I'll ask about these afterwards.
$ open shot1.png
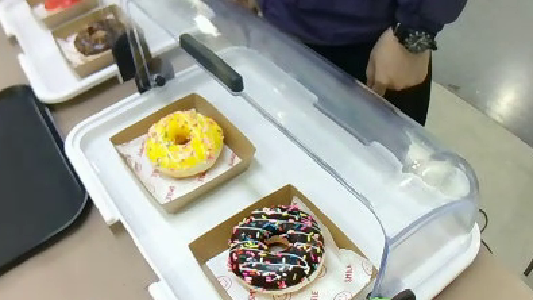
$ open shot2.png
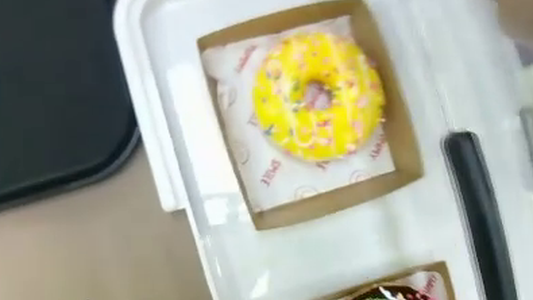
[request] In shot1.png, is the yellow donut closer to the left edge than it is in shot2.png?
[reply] yes
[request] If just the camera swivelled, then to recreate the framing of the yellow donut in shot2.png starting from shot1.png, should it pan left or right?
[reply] left
